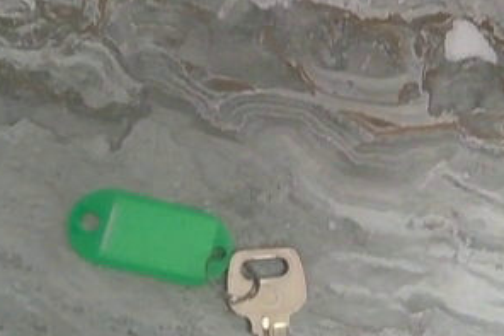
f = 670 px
I'm curious how wide the green plastic tag at x=121, y=229 is. (Unit: cm) 2.1
How far into the scene is the key at x=264, y=282, counting from the camera, in cm? 20.4
In the real world, how long is the green plastic tag at x=121, y=229, in cm? 4.8
